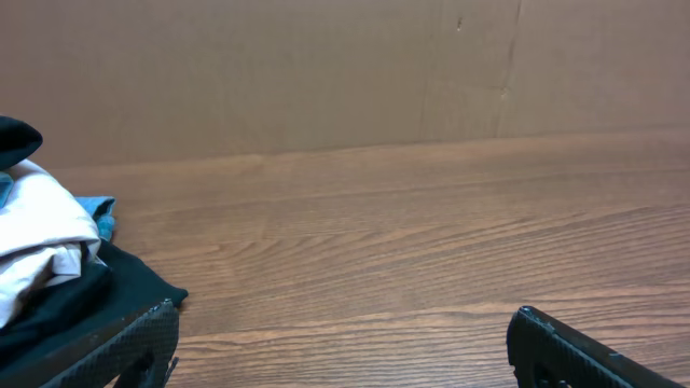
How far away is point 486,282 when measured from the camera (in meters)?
0.34

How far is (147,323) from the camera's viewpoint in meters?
0.08

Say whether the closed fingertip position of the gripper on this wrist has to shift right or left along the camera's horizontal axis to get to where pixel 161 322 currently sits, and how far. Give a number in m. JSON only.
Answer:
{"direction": "left", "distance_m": 0.046}

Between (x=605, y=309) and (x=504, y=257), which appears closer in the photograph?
(x=605, y=309)

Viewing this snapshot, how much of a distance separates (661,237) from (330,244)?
14.61 inches

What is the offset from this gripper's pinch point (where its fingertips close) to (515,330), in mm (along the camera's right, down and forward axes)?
(46, 2, -3)

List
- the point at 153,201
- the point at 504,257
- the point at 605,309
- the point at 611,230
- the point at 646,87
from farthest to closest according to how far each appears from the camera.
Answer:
the point at 646,87, the point at 153,201, the point at 611,230, the point at 504,257, the point at 605,309

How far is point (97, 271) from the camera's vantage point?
0.891ft

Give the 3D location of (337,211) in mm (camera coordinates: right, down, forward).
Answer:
(-11, 22, 449)

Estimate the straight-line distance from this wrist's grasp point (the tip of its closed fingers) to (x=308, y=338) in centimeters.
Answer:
21.0

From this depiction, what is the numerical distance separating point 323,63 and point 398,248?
33.4cm

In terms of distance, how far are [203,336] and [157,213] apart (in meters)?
0.23

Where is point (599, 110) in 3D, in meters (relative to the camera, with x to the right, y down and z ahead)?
(0.483, -0.161, 0.661)

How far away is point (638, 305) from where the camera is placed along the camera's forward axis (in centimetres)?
30.7

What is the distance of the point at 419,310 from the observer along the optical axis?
0.31 m

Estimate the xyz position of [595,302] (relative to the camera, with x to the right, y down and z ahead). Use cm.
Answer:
(22.4, 9.7, 31.2)

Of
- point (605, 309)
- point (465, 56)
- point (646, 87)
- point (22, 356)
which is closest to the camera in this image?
point (22, 356)

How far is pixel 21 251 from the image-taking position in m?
0.24

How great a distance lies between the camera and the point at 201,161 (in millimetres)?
597

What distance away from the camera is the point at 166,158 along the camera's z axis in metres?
0.60

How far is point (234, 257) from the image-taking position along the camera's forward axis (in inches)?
14.84

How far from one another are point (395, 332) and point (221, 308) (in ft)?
0.51

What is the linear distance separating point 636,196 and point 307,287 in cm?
45.3

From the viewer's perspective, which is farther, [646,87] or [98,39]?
[646,87]

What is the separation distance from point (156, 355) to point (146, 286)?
0.26 metres

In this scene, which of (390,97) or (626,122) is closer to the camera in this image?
(390,97)

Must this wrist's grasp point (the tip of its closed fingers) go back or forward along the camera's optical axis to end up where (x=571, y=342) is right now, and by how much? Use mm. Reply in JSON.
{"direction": "back", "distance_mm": 24}
